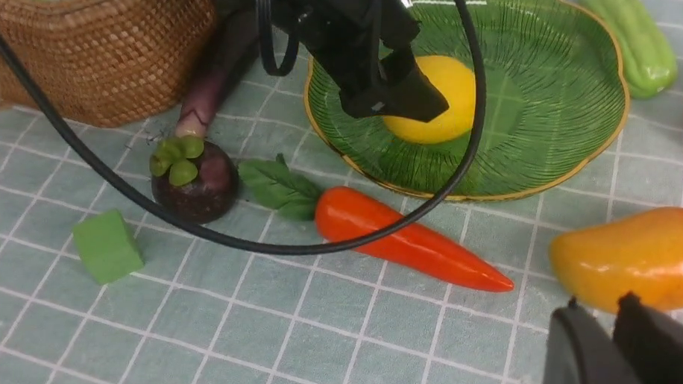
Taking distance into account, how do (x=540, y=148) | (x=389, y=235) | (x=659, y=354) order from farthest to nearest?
(x=540, y=148)
(x=389, y=235)
(x=659, y=354)

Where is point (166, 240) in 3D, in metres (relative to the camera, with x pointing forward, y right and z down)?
(0.515, -0.133, 0.037)

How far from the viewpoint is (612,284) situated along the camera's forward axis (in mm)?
423

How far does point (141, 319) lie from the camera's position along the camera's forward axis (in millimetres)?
478

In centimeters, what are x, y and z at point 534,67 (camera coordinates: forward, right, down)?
(58.3, 16.5, -10.7)

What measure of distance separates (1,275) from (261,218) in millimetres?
199

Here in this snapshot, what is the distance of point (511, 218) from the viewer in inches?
19.66

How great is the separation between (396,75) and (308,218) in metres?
0.141

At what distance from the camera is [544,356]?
438 mm

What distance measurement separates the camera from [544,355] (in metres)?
0.439

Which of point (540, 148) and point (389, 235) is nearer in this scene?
point (389, 235)

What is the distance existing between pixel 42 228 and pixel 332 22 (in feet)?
0.967

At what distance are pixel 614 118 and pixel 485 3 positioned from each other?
166 millimetres

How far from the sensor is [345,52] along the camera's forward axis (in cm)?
40.7

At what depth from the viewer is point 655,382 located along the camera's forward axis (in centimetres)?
9.0

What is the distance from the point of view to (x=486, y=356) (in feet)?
1.449

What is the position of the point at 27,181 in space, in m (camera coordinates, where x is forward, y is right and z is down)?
(0.561, -0.260, -0.009)

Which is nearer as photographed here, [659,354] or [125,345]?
[659,354]

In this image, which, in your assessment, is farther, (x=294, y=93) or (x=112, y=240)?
(x=294, y=93)

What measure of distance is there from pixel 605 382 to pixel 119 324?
43.8cm

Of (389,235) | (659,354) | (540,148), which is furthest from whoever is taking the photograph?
(540,148)

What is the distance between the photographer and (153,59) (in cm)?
53.2

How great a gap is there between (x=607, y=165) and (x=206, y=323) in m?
0.321
